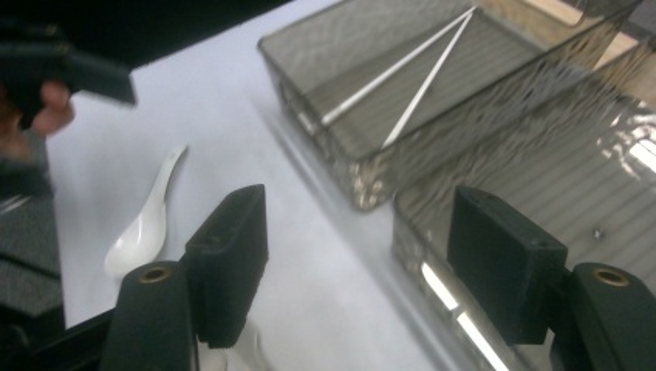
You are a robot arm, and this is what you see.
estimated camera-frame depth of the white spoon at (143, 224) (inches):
11.3
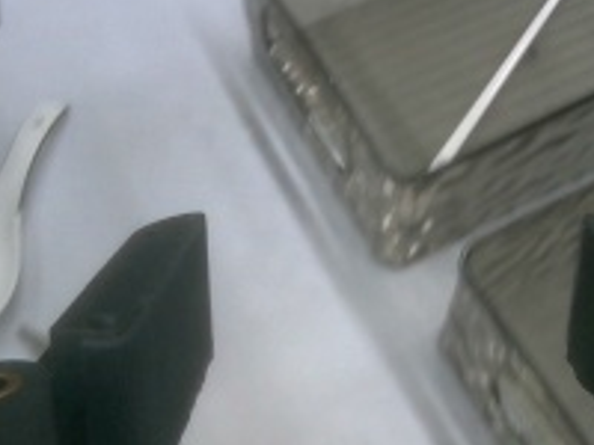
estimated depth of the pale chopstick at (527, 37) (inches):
13.3
